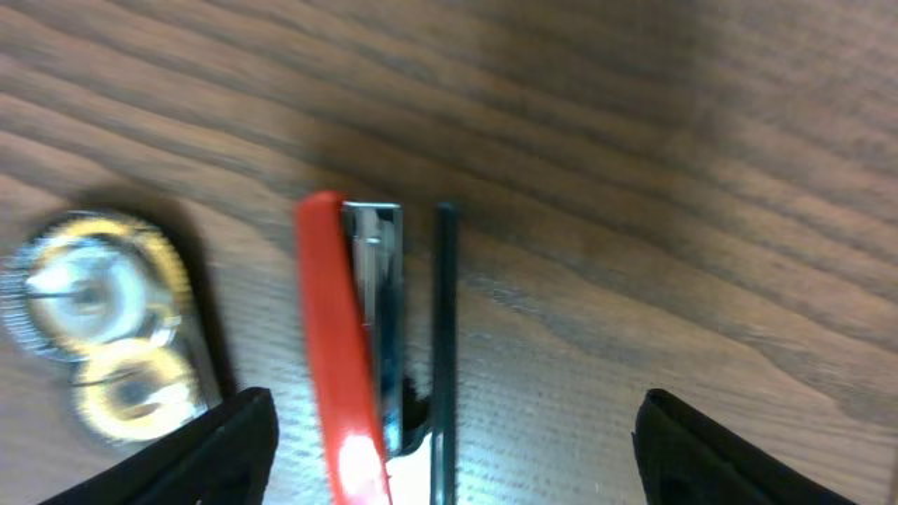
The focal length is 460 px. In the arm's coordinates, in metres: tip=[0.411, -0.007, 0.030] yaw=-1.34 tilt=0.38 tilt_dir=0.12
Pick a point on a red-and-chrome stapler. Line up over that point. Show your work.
Red-and-chrome stapler: pixel (387, 443)
Going straight down, the gripper lands at: (443, 355)
Gap right in the image ≈ -0.016 m
Gap up in the image ≈ -0.019 m
Image right, in the arm's axes = (cos(yaw), sin(yaw)) = (cos(-1.34), sin(-1.34)) = (0.229, -0.973)
Image up, in the arm's axes = (-sin(yaw), cos(yaw)) = (0.973, 0.229)
Move = gap right × image right + gap up × image up = -0.016 × (0.229, -0.973) + (-0.019) × (0.973, 0.229) = (-0.022, 0.011) m
New position = tip + move = (0.411, -0.007) + (-0.022, 0.011) = (0.389, 0.004) m
Distance to move = √((-0.022)² + 0.011²) = 0.025 m
Lined up before moving (within 0.02 m)? 0.025 ≥ 0.02, so no
